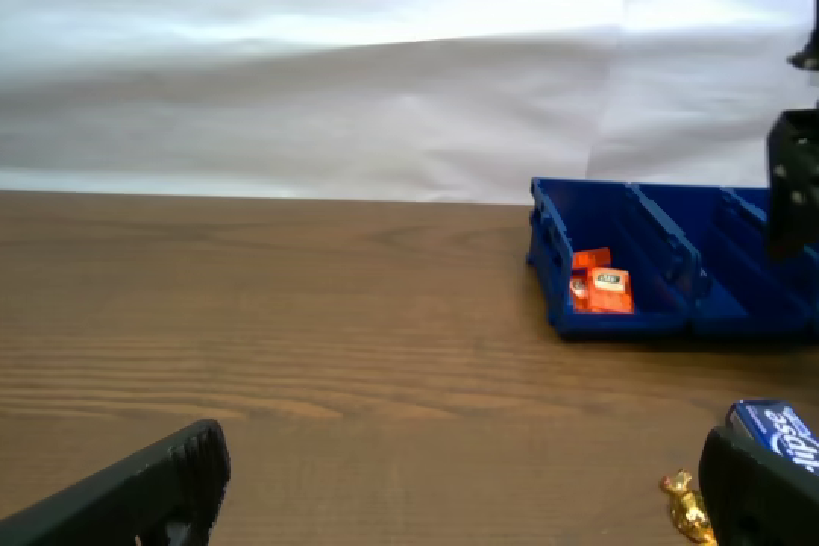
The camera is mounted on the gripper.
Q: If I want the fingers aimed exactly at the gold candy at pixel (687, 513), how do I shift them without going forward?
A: right by 12.1 centimetres, down by 16.3 centimetres
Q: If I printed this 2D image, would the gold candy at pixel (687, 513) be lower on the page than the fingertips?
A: yes
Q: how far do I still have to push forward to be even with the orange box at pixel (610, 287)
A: 29.8 centimetres
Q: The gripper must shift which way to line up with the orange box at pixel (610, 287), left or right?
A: right
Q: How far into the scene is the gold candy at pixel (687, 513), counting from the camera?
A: 26.9 centimetres
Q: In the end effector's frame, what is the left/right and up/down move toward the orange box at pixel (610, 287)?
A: right by 11.1 centimetres, down by 11.9 centimetres
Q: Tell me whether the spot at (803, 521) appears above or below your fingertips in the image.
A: below
